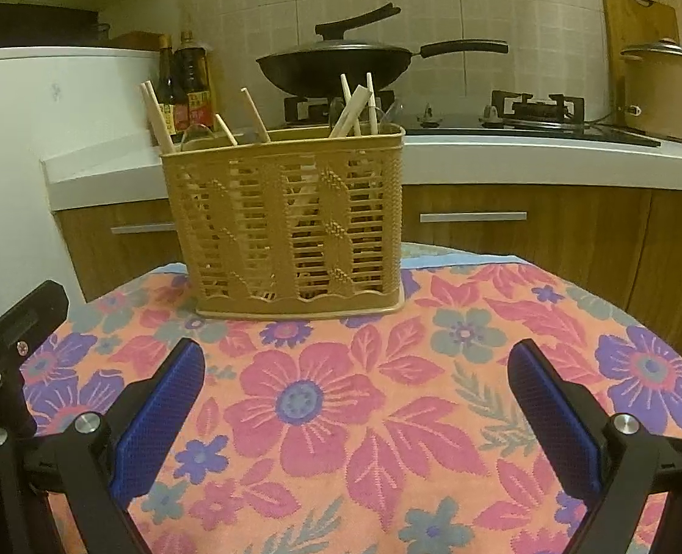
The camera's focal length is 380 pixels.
### In terms of distance from the camera, by what margin does the point at (466, 186) exceed the point at (383, 372)? (in inches) Use a full sentence.
Along the depth axis, the point at (466, 186) lies beyond the point at (383, 372) by 7.6 in.

### In terms of distance from the camera, by what margin does the floral orange cloth located at (361, 432) exceed the point at (135, 431)? (in inches) Use a full sentence.
Along the depth axis, the floral orange cloth located at (361, 432) lies beyond the point at (135, 431) by 5.6 in.

### In terms of distance from the camera, by what margin does the point at (417, 98) exceed the point at (303, 214)? (in inches) Use a full sentence.
Along the depth axis, the point at (417, 98) lies beyond the point at (303, 214) by 25.7 in.

### Any idea how far the point at (303, 214) is from the floral orange cloth located at (361, 432)? (in inches) Use a full sentence.
Taking depth into account, the point at (303, 214) and the floral orange cloth located at (361, 432) are 6.2 in apart.

